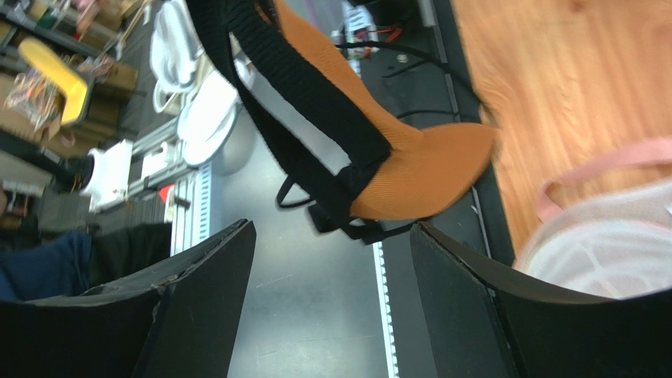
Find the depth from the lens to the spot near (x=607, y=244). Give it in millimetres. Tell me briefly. Depth: 286 millimetres.
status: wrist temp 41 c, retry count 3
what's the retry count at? the retry count is 3.
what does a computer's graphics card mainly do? renders images for the display
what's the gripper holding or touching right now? it doesn't look like it's clearly holding anything; the orange and black item is just beyond the fingers.
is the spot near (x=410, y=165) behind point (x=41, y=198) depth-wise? no
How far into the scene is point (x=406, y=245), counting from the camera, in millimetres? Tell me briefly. 400 millimetres or so.
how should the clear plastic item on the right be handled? grip it gently so it doesn't get crushed
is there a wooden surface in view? yes, there's a wood-grain surface at the upper right.
